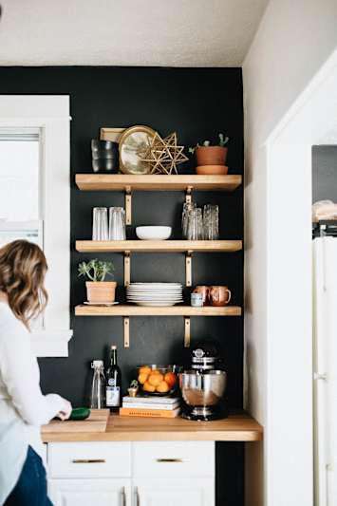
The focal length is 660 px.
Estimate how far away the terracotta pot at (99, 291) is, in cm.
339.6
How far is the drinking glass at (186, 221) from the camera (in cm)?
346.3
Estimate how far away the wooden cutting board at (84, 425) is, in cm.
311.7
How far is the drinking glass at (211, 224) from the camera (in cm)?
343.0
